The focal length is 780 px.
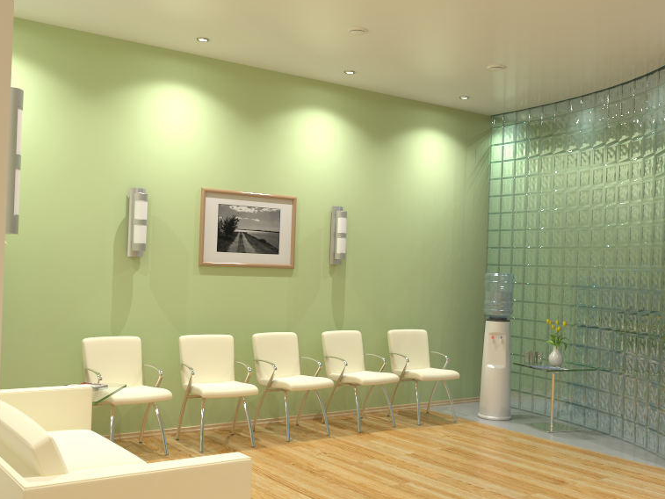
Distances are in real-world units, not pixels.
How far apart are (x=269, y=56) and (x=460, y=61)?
1.69 m

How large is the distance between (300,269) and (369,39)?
7.81ft

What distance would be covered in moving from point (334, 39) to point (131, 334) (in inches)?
117

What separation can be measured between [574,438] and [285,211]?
345 centimetres

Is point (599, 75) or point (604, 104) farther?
point (604, 104)

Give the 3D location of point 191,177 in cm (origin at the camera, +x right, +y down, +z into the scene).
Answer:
(-124, -64, 697)

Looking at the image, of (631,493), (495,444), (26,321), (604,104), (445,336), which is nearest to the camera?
(631,493)

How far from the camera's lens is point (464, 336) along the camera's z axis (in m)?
8.90

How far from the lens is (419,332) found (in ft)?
26.9

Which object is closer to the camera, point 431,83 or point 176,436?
point 176,436

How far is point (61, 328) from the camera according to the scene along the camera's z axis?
6.32m

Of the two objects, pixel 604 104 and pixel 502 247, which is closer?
pixel 604 104

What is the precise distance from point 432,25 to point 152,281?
10.3 feet

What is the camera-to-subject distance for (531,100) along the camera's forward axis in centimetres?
822

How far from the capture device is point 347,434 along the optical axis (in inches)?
277

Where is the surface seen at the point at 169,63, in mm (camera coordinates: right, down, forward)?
(-1414, -1610, 6840)

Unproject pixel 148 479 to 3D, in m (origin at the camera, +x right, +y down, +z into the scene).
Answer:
(-0.68, 0.85, 2.88)

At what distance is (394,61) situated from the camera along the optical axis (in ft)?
22.6

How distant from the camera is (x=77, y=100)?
6.40 metres

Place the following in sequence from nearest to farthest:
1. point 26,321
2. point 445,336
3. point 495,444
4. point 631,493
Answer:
point 631,493 < point 26,321 < point 495,444 < point 445,336

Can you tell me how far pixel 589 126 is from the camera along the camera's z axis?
778 cm

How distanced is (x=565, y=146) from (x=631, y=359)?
7.80 feet

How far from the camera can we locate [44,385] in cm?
553
